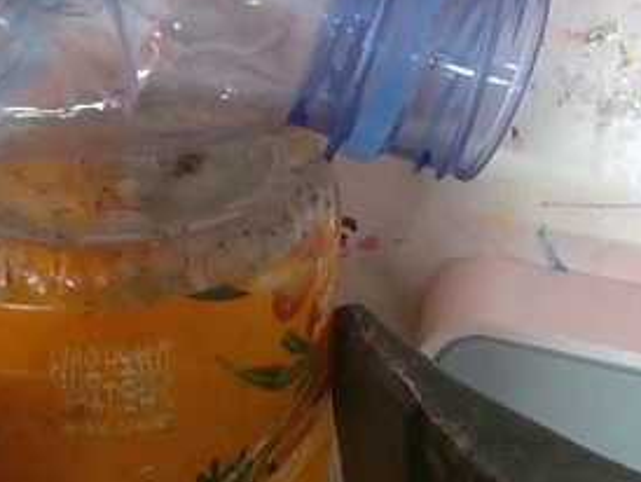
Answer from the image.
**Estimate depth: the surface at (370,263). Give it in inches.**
6.4 inches

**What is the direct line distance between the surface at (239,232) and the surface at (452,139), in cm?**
2.8 centimetres

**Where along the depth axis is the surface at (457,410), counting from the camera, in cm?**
10.1 centimetres

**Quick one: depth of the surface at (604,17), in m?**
0.138 metres

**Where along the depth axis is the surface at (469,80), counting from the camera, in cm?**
11.0 centimetres

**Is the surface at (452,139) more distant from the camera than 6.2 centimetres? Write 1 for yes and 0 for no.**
1

